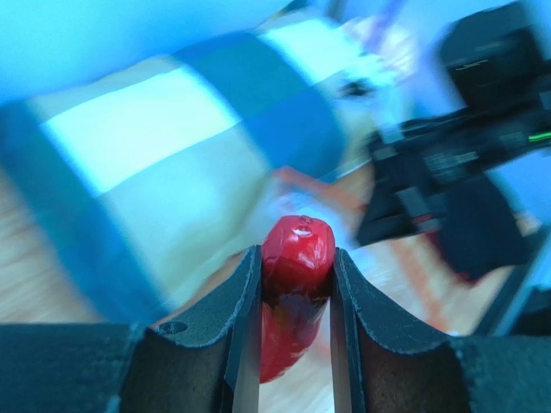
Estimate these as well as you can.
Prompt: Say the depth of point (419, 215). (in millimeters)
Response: approximately 328 mm

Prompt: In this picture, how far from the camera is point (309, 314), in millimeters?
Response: approximately 135 mm

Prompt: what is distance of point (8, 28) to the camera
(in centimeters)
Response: approximately 49.3 cm

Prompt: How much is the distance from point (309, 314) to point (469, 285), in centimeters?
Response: approximately 61.9 cm

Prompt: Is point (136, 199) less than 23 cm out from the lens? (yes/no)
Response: no

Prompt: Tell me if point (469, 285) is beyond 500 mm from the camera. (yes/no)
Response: yes

